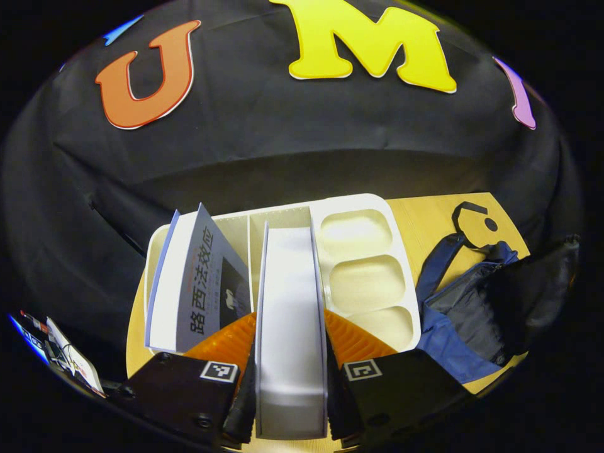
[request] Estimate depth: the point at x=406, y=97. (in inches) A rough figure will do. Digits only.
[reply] 11
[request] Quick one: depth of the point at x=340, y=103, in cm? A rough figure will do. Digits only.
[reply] 30
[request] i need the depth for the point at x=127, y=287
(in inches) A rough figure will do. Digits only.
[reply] 21
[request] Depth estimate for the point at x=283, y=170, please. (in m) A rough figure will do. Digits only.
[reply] 0.41
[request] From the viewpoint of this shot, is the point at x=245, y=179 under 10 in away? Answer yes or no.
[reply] no
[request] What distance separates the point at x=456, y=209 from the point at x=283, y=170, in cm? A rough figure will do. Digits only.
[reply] 50
